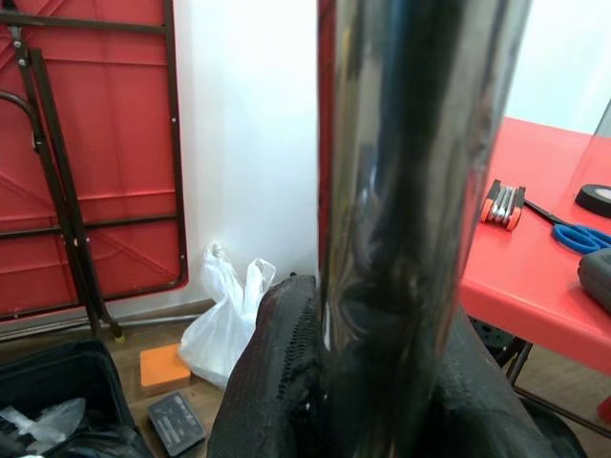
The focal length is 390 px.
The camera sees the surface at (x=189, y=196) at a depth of 40.5in.
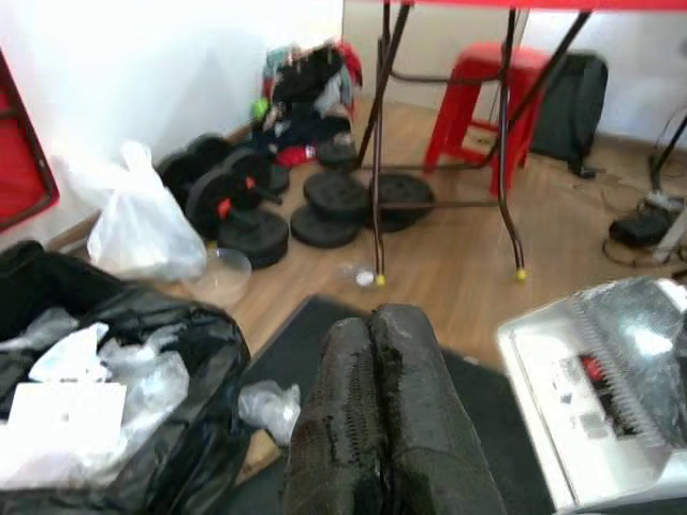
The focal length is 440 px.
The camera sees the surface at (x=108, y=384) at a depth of 26.4in.
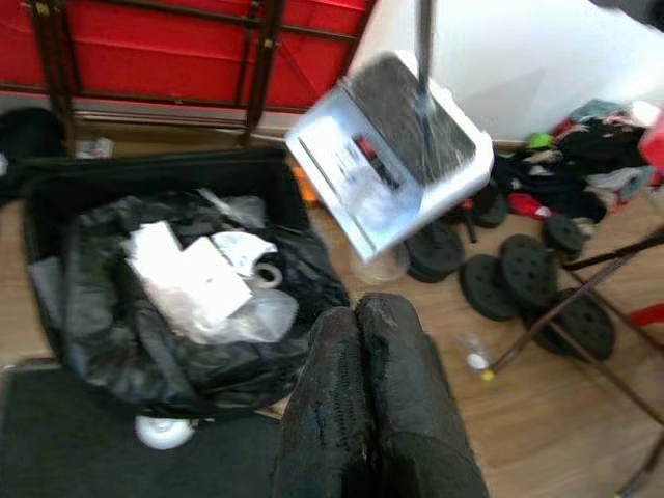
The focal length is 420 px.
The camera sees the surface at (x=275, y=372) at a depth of 31.9in.
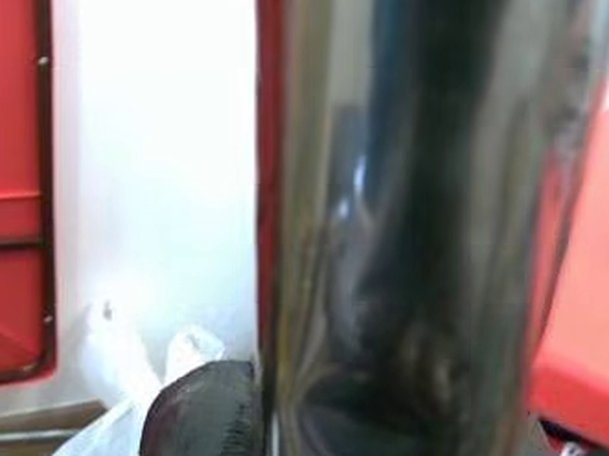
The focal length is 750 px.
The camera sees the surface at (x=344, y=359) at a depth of 2.6in.
